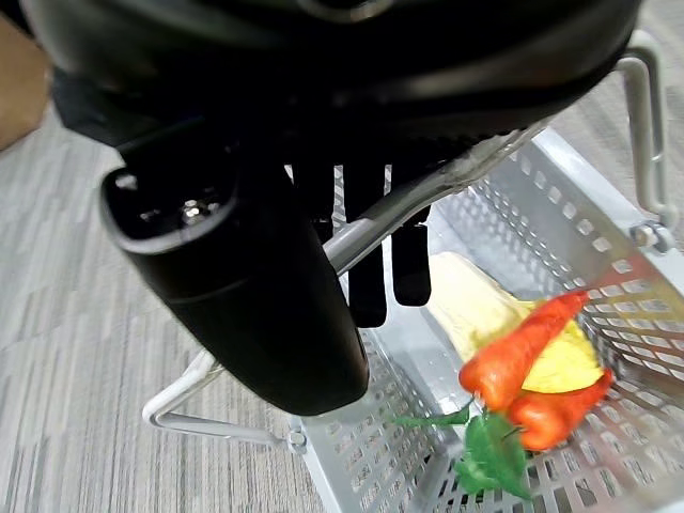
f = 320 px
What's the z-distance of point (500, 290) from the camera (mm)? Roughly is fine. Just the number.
401
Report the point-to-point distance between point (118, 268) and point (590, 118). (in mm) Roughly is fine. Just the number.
1319
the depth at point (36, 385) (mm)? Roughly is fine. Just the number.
974
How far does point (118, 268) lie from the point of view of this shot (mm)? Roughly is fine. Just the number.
1049
